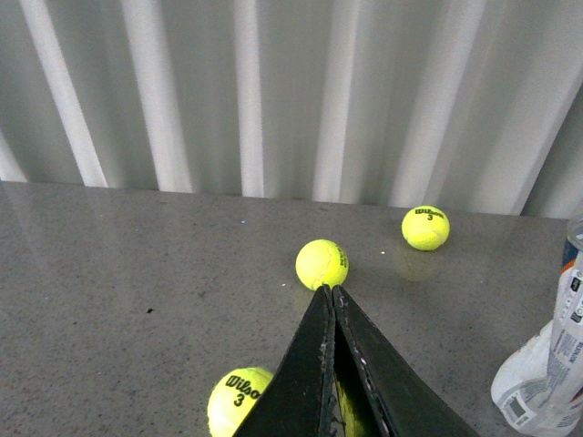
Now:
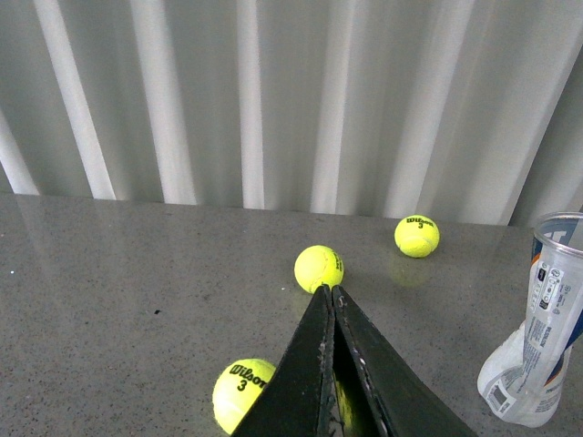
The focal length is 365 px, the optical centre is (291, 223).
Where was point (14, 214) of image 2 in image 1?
[0, 203]
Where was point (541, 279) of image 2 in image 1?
[574, 290]
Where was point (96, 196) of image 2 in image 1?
[86, 183]
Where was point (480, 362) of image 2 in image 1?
[493, 367]
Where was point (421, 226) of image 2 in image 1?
[430, 217]
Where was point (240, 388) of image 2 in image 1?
[236, 403]
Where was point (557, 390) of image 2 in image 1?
[581, 405]
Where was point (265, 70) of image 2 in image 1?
[265, 48]
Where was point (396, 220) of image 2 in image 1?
[403, 210]
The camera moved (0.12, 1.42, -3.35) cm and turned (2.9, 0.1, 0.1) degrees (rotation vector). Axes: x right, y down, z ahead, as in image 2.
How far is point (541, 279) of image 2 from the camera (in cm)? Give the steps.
Same point in image 1: (574, 290)
Lens distortion: small
Corrected for the turn = (574, 290) rotated by (-2.9, -0.1, -0.1) degrees = (576, 309)
Parallax in x = 576 - 541 = 35 px
Pixels from centre = 576 - 291 = 285 px
Depth = (focal length · move right - pixels from centre · move ahead) / parallax = (365 · 0.12 - 285 · (-3.35)) / 35 = (43.8 - (-954.75)) / 35 = 998.55 / 35 = 28.5 cm
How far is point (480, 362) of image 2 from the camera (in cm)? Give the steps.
Same point in image 1: (493, 367)
Lens distortion: small
Corrected for the turn = (493, 367) rotated by (-2.9, -0.1, -0.1) degrees = (497, 388)
Parallax in y = 388 - 362 = 26 px
Pixels from centre = 388 - 223 = 165 px
Depth = (focal length · move down - pixels from centre · move ahead) / parallax = (365 · 1.42 - 165 · (-3.35)) / 26 = (518.3 - (-552.75)) / 26 = 1071.05 / 26 = 41.2 cm
